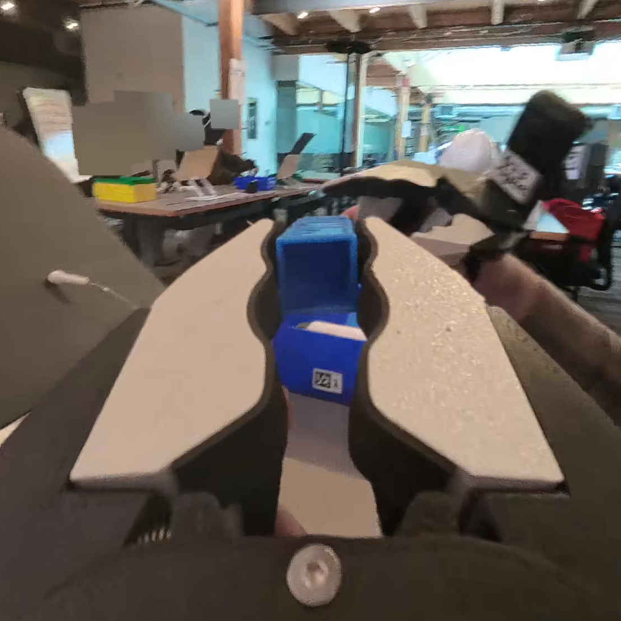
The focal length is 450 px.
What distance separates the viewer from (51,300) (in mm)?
335

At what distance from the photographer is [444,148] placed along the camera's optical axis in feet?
5.909

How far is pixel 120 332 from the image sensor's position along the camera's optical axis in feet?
0.289

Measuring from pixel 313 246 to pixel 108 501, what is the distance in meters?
0.070

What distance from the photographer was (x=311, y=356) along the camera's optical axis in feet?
1.963

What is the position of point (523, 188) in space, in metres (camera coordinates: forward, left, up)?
(0.336, -0.165, 0.097)

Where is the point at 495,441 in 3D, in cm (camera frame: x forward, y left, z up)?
(6.9, -2.8, -1.9)

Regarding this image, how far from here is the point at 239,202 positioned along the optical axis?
9.365 feet

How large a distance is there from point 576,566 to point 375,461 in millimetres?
28

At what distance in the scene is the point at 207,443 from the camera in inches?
2.72

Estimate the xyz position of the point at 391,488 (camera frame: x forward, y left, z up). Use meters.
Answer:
(0.075, -0.013, -0.028)

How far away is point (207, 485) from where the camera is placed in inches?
2.74

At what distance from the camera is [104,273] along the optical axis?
0.394 m

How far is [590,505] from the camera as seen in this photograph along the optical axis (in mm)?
62
